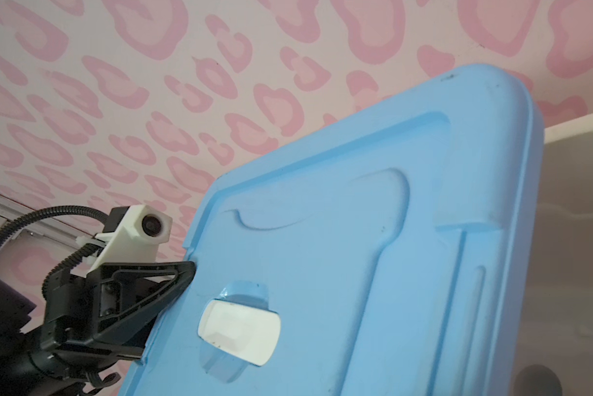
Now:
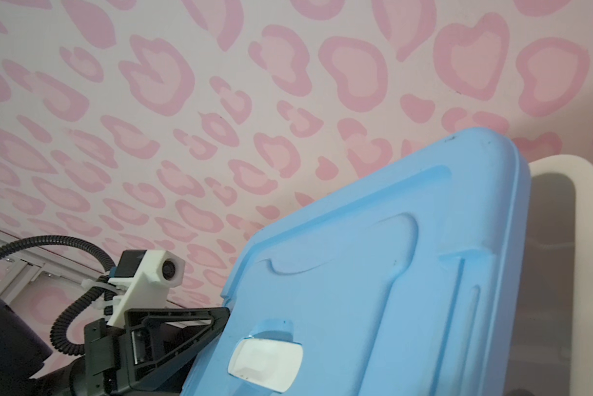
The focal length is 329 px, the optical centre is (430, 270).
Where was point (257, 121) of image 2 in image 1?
[258, 70]
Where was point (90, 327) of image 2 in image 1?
moved
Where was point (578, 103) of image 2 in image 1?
out of view
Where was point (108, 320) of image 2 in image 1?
moved
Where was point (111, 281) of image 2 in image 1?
[99, 238]
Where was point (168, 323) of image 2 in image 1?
moved
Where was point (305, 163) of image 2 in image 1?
[308, 120]
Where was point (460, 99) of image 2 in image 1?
[482, 54]
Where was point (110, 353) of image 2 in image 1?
moved
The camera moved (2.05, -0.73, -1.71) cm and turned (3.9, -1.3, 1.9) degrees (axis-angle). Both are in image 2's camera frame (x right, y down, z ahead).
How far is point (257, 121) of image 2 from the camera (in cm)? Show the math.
Match in image 1: (258, 70)
Lens distortion: small, but non-square pixels can throw off triangulation
Estimated depth ≈ 39.6 cm
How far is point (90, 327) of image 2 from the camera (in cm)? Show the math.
Match in image 1: it moved, so can't triangulate
Estimated depth ≈ 27.5 cm
